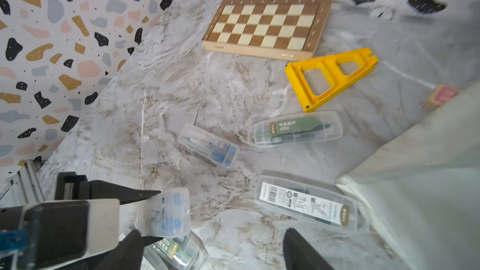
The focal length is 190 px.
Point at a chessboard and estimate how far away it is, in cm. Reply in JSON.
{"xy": [262, 27], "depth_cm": 37.4}
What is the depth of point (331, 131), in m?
0.278
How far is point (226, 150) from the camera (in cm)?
32.1
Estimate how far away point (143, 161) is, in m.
0.400
